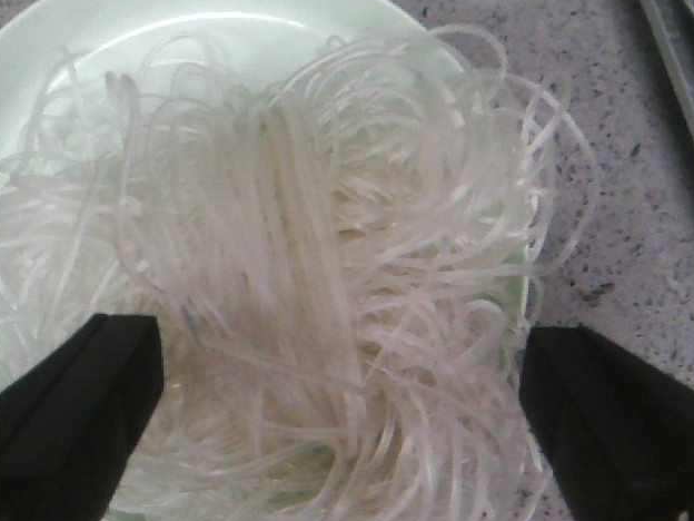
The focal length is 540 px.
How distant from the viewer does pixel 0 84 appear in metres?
0.17

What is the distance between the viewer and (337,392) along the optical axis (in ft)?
0.48

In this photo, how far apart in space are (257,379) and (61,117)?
0.11 meters

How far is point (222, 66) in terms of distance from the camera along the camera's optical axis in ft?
0.61

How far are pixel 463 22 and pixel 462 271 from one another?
0.10 m

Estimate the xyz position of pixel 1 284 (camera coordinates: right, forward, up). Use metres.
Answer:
(-0.108, 0.173, -0.007)

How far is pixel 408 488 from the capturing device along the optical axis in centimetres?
14.9

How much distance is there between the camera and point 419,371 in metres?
0.16

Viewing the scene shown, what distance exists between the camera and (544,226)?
19.3 cm

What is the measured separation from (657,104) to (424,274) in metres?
0.12

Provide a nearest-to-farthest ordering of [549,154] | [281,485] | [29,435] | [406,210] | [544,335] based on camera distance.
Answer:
[29,435]
[544,335]
[281,485]
[406,210]
[549,154]

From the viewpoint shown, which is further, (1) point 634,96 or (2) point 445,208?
(1) point 634,96

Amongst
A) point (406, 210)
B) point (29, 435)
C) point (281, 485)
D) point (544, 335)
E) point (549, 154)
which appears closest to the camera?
point (29, 435)

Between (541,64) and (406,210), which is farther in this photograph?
(541,64)

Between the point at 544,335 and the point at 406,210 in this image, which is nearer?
the point at 544,335

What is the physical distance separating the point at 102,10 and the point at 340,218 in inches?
4.02

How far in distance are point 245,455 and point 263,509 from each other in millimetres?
17

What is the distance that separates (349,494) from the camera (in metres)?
0.15

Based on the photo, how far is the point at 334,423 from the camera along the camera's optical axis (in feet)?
0.49

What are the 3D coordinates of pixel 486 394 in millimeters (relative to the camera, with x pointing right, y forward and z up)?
(41, 162, -39)

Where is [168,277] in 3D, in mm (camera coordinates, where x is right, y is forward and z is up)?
(-50, 153, -5)

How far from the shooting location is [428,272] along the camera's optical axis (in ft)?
0.53

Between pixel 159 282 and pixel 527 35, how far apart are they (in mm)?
155
